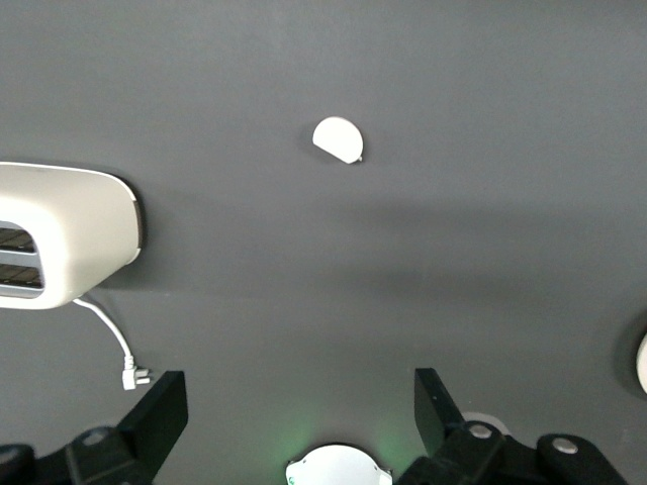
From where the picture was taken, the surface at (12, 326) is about 25.1 in away.
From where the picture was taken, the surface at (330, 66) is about 18.5 in away.
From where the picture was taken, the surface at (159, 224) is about 21.9 in away.
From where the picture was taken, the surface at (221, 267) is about 22.6 in away.
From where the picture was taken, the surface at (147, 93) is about 19.5 in away.
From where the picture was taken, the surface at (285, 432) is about 26.7 in away.
